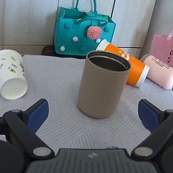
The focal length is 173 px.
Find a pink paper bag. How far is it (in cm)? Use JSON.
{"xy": [170, 54], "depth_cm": 94.7}
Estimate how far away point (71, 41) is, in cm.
82.4
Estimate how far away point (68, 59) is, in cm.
47.4
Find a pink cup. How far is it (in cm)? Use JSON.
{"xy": [159, 72], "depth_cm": 42.9}
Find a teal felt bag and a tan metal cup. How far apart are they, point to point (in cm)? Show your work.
Teal felt bag: at (83, 31), depth ≈ 80.9 cm
Tan metal cup: at (102, 86), depth ≈ 25.7 cm
Difference across the image ≈ 18.5 cm
Depth difference = 80.9 - 25.7 = 55.2 cm
Distance = √(difference across the image² + depth difference²) = √(18.5² + 55.2²) = 58.2 cm
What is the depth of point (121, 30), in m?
1.13
